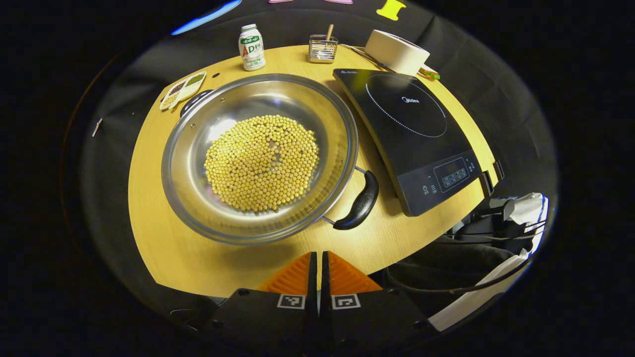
The spot at pixel (213, 147) is more remote from the camera than the spot at pixel (197, 196) by 4.0 cm.
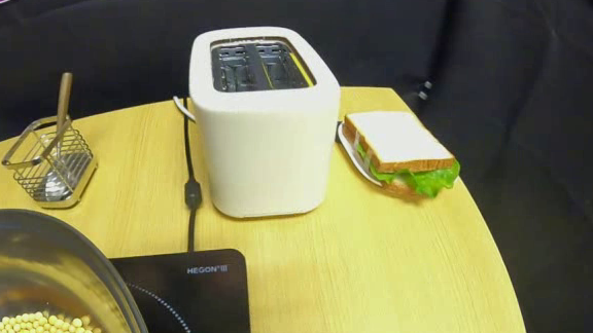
The spot at pixel (108, 142) is more remote from the camera than the spot at pixel (346, 300) by 19.4 cm.
